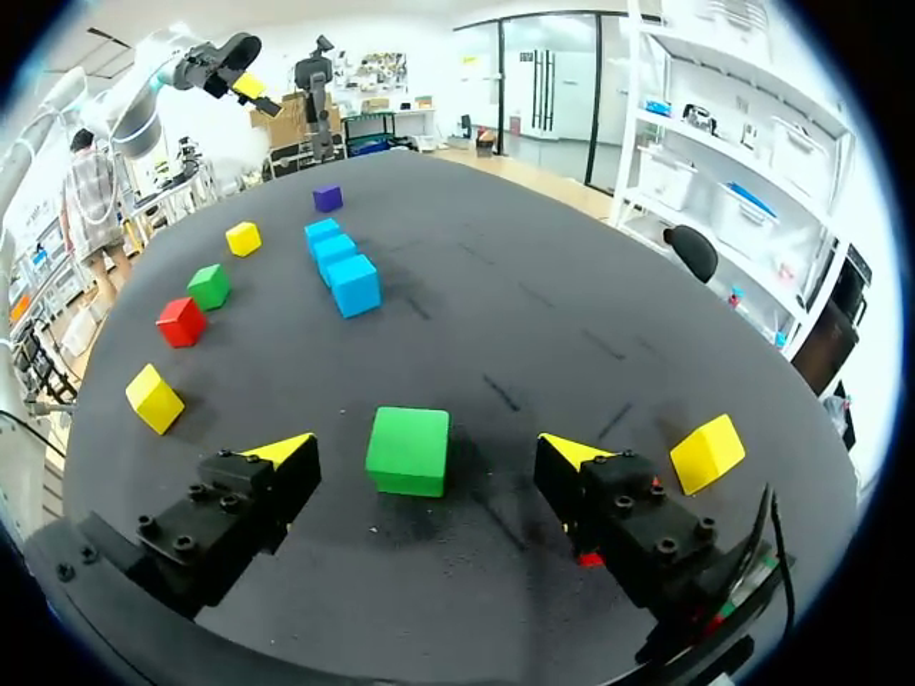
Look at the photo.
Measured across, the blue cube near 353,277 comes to 3cm.
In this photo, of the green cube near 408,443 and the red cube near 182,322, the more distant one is the red cube.
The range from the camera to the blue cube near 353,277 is 19cm.
